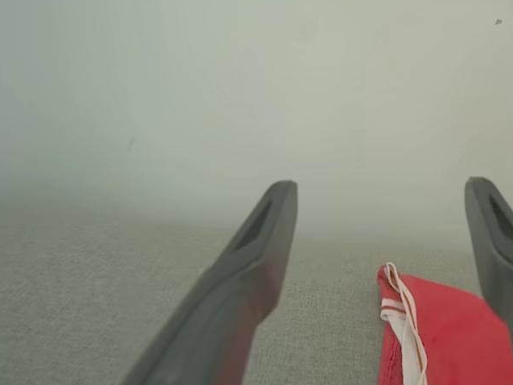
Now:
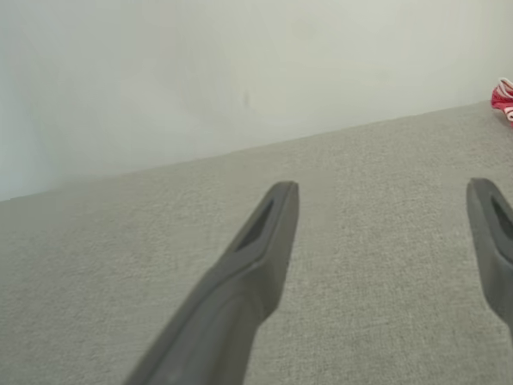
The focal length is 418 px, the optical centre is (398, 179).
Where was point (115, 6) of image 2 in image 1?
[30, 8]
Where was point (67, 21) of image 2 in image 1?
out of view
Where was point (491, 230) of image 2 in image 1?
on the gripper
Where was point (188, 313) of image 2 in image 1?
on the gripper
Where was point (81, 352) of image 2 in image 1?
out of view
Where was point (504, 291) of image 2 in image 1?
on the gripper
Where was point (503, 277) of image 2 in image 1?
on the gripper
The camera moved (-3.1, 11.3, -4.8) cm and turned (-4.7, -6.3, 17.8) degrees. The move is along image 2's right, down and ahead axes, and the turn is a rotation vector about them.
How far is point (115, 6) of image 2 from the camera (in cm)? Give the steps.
In image 1: (30, 8)
Lens distortion: too large to triangulate
Estimated depth ≈ 48.4 cm
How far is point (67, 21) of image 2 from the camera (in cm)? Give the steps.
In image 1: out of view, so can't triangulate
Estimated depth ≈ 48.6 cm
